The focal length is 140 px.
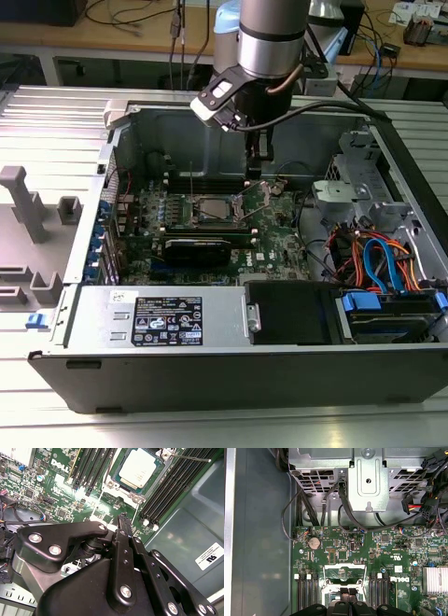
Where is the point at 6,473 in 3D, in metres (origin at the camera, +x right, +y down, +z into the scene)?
(-0.158, -0.086, 0.205)

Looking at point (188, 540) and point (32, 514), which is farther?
point (32, 514)

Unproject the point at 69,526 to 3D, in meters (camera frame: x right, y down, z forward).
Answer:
(-0.029, -0.003, 0.096)

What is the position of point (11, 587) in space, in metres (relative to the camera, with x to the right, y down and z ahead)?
(-0.158, 0.090, 0.217)

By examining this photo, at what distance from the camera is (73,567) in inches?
8.07

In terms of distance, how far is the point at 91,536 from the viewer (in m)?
0.107

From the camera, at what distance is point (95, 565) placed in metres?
0.082

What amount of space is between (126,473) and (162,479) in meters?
0.057

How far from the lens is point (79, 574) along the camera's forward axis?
7.0 cm

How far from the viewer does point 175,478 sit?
20.5cm

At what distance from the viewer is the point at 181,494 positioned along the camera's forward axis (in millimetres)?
220

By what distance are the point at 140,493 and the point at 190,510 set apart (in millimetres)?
77

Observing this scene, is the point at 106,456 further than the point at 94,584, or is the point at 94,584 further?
the point at 106,456

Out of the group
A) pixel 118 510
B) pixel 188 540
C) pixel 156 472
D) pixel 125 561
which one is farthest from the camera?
pixel 118 510

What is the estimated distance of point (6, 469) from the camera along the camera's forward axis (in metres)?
0.202

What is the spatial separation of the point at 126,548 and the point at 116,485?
13.4 cm

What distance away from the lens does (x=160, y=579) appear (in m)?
0.085

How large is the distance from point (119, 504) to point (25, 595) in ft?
0.714

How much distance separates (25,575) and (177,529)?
0.661 feet

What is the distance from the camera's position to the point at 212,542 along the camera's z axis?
0.150 meters

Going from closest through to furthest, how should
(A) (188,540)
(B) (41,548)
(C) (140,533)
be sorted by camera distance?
(B) (41,548) < (A) (188,540) < (C) (140,533)

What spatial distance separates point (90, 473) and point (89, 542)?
130mm

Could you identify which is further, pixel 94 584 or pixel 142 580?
pixel 142 580
